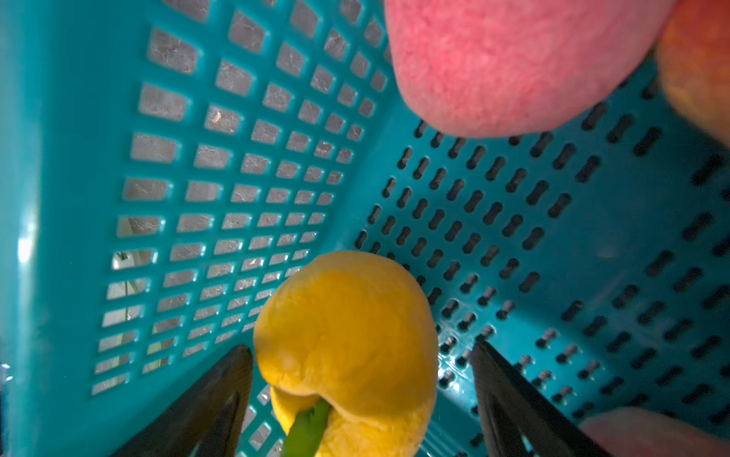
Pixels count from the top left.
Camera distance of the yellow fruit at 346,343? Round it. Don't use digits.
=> Eight centimetres.
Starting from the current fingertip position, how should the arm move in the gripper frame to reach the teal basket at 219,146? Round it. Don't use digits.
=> Four centimetres to the left, then seven centimetres up, then one centimetre forward.
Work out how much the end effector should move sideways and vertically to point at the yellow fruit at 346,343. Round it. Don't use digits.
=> Zero centimetres to the left, then two centimetres up.
